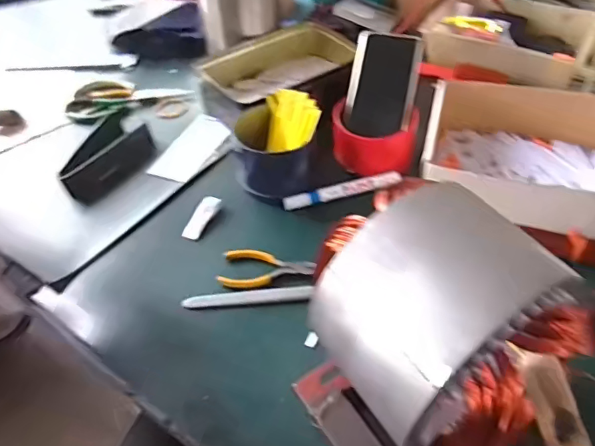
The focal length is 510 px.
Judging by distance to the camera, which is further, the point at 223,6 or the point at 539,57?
the point at 223,6

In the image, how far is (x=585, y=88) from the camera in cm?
74.4

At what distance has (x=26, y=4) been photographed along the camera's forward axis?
1.08 m

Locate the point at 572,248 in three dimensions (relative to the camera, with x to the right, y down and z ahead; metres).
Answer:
(0.294, 0.028, 0.521)

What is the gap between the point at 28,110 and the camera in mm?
816

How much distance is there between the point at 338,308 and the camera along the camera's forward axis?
0.33m

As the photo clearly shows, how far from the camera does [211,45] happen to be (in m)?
0.80

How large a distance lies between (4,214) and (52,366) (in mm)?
824

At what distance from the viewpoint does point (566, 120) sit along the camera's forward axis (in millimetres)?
668

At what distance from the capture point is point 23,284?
0.57m

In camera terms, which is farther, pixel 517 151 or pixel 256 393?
pixel 517 151

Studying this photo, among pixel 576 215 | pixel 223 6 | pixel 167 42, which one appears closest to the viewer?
pixel 576 215

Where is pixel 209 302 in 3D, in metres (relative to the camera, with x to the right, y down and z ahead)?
(-0.090, 0.081, 0.538)

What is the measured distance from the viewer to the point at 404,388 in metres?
0.28

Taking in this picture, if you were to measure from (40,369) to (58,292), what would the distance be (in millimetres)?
906

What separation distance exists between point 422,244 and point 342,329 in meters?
0.07

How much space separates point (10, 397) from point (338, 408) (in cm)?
118.3

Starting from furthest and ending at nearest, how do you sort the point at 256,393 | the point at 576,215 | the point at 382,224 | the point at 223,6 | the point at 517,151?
1. the point at 223,6
2. the point at 517,151
3. the point at 576,215
4. the point at 256,393
5. the point at 382,224

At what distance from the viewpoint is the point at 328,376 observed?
438 millimetres

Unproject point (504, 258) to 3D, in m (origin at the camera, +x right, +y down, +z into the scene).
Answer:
(0.133, 0.023, 0.317)

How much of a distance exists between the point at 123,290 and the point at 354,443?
0.29 meters

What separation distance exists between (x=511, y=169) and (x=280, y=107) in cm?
29.8
